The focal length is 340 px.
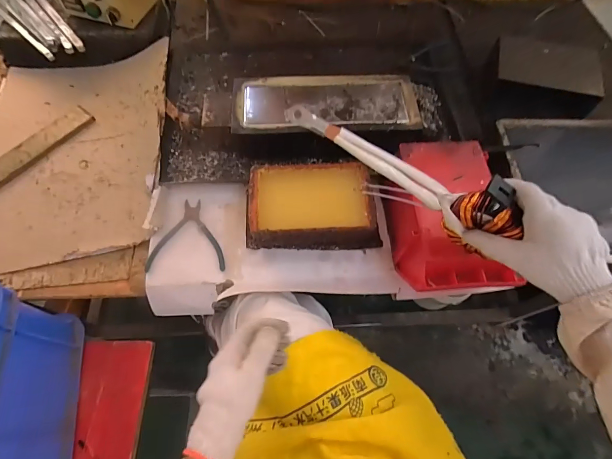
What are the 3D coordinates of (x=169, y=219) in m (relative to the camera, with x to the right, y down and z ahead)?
(-0.244, -0.018, 0.602)

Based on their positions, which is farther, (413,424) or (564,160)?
(564,160)

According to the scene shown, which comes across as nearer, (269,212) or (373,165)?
(373,165)

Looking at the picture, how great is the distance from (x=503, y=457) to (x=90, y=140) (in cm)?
156.1

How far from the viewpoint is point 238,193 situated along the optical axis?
2.077 ft

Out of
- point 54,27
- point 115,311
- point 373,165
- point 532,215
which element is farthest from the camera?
point 115,311

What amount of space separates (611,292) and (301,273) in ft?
1.28

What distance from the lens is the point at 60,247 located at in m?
0.61

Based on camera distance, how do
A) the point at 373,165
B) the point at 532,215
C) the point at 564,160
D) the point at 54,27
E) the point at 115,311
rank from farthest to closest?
the point at 115,311, the point at 54,27, the point at 564,160, the point at 373,165, the point at 532,215

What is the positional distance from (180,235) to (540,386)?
55.04 inches

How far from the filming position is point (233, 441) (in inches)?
13.24

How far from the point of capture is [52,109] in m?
0.76

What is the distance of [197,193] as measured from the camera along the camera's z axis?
63.7 cm

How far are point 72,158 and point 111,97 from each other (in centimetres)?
17.2

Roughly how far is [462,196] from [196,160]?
0.49 m

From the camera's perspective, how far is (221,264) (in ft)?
1.85

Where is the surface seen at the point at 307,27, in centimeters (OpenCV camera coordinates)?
(0.5, -53.8, 90.2)

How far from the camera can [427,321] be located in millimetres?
1210

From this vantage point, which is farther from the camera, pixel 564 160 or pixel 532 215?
pixel 564 160

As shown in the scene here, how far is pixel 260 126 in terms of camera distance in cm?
60.4

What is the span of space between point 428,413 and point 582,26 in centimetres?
118.3

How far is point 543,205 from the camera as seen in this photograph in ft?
1.10

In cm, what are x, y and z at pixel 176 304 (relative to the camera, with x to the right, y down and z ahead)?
(-21.6, 12.6, 56.3)
